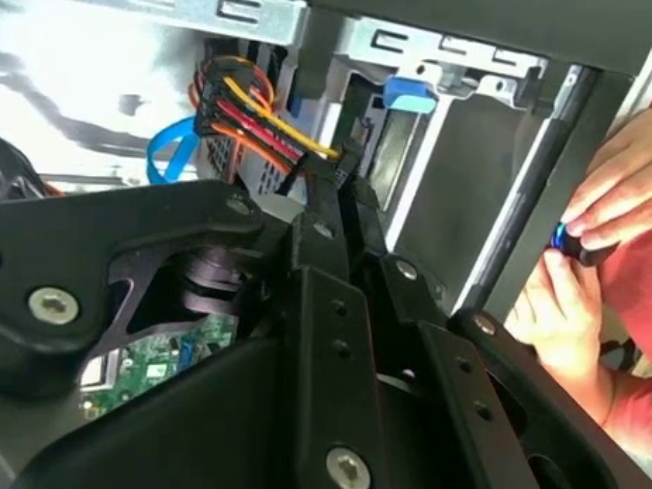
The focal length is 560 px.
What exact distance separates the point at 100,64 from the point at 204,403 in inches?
10.65

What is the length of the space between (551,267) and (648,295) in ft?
0.916

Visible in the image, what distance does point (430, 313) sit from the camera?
4.76 inches

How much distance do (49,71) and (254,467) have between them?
11.07 inches

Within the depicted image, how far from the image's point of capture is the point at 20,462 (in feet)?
0.203

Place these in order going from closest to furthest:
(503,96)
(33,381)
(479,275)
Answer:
(33,381), (503,96), (479,275)

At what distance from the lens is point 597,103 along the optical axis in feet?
0.685

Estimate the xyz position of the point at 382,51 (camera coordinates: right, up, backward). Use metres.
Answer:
(0.017, 0.058, -0.166)

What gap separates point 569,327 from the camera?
1.748ft

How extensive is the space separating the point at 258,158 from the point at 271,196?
0.382 ft

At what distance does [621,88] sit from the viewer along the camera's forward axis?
0.209 meters

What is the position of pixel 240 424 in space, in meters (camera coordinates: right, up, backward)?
(-0.011, -0.024, -0.074)

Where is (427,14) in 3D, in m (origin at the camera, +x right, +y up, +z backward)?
(0.029, 0.066, -0.160)

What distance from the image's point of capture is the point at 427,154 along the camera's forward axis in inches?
8.41

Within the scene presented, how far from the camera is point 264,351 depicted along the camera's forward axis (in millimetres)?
89

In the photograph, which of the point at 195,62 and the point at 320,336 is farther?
the point at 195,62

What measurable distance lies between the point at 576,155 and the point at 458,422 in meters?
0.166

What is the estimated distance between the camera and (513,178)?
0.742ft

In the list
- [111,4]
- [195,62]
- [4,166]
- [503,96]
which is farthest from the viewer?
[195,62]

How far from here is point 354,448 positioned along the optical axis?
0.070m

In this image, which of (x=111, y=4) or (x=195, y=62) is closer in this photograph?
(x=111, y=4)

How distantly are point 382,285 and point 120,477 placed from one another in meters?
0.075

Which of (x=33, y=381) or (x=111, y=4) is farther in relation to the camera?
(x=111, y=4)
